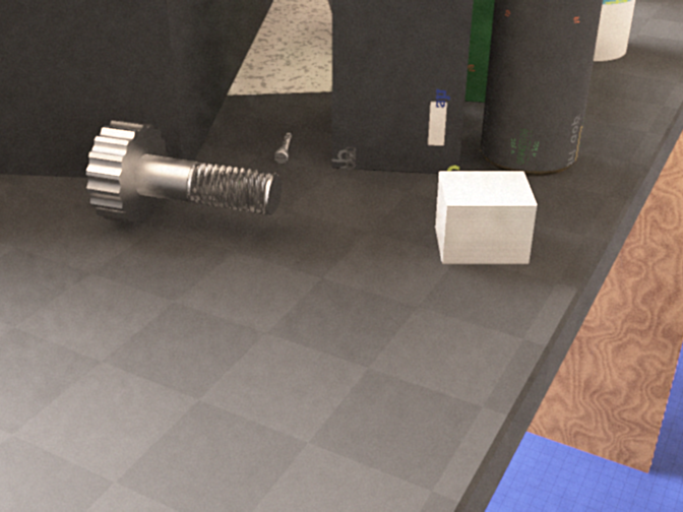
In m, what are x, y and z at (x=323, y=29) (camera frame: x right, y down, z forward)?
(-0.014, -0.175, 0.687)

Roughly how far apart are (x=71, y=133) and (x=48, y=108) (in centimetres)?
1.7

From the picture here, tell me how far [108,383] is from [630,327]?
1131 mm

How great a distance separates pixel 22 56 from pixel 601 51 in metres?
0.39

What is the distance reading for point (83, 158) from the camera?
465mm

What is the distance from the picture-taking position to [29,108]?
0.45m

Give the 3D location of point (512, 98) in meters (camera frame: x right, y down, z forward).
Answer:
(0.087, -0.081, 0.453)

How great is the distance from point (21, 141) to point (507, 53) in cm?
25.5

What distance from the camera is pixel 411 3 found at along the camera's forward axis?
1.410ft

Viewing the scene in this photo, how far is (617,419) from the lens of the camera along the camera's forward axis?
142.1cm

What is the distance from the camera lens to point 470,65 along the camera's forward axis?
551 mm

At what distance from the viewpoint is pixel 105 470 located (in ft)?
0.95

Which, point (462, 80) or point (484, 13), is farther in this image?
point (484, 13)

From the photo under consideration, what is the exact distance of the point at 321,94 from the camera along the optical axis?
573mm

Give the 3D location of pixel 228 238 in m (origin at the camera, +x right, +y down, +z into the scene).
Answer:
(-0.054, -0.008, 0.418)

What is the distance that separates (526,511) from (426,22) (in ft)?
3.59

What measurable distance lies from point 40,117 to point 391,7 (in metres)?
0.19

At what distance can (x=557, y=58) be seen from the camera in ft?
1.43

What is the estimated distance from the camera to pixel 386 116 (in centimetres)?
46.2
